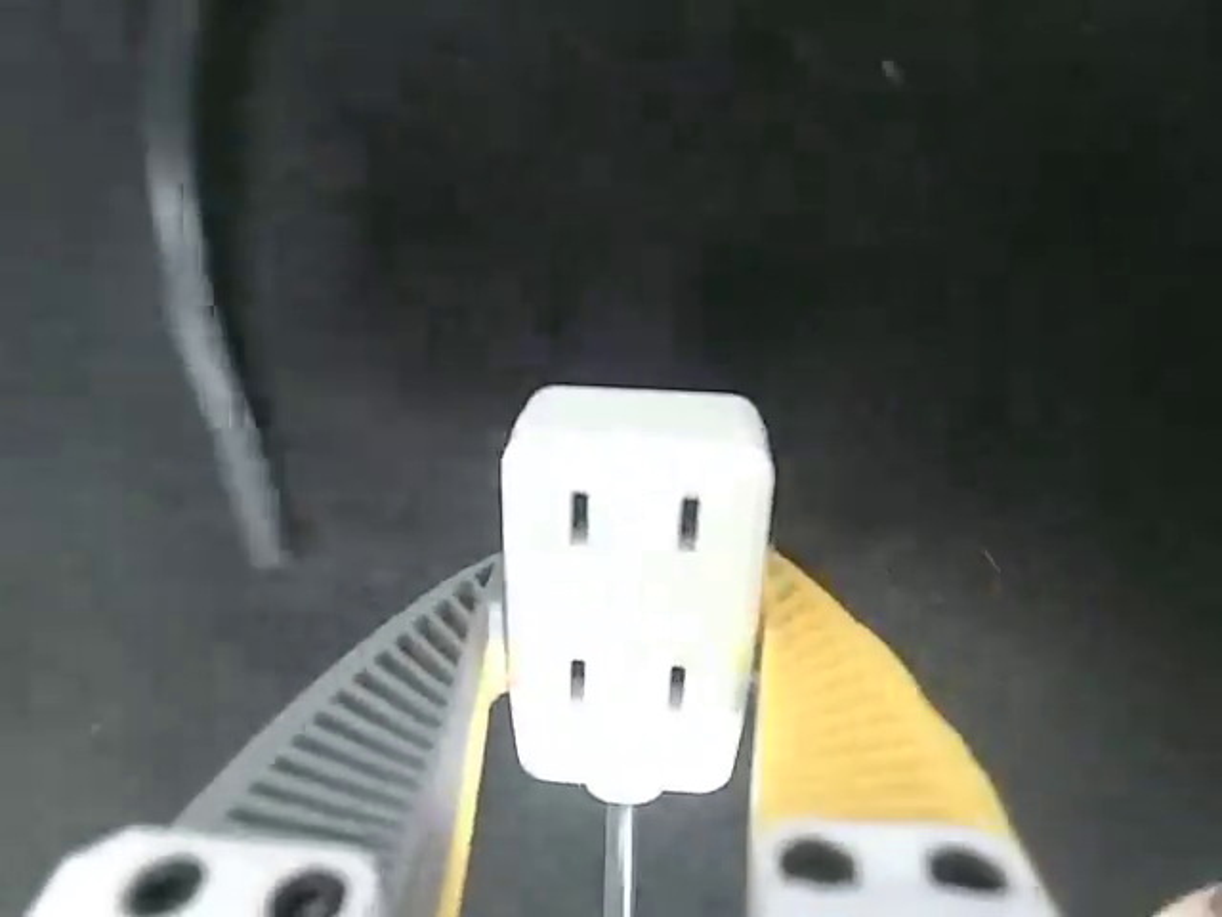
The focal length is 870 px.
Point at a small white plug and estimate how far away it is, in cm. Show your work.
Position in the image: (634, 488)
Edge pixels: (506, 591), (758, 602)
Size in the image = sqrt((758 - 506)^2 + (602 - 591)^2) = 252 px
True size ≈ 3.2 cm
Distance = focal length * true size / size in the image = 870 * 3.2 / 252 = 11.0 cm
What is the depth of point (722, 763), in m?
0.119
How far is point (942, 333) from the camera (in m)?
0.136
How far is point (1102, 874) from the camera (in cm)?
16.7
